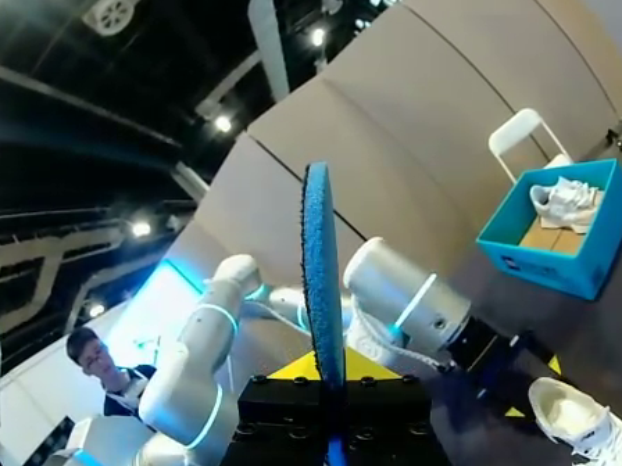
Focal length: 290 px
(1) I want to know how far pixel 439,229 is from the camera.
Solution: Approximately 1830 millimeters.
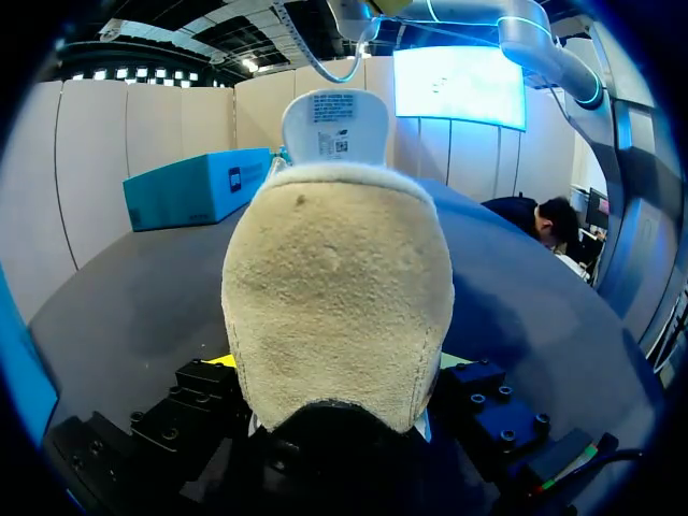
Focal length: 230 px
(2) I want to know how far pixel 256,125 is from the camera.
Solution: Approximately 2164 millimeters.
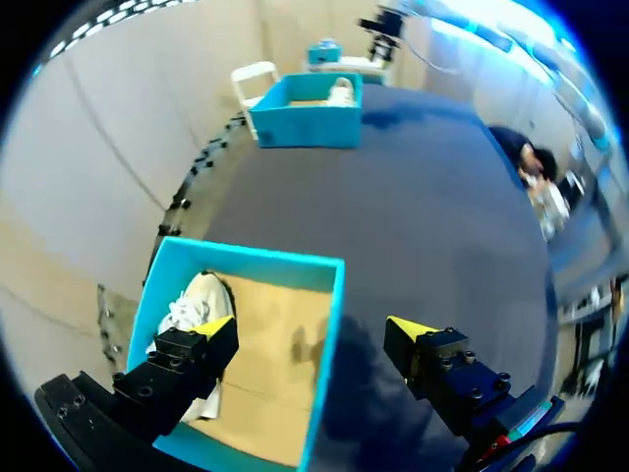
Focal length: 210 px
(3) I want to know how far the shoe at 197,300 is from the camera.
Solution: Approximately 294 millimeters.
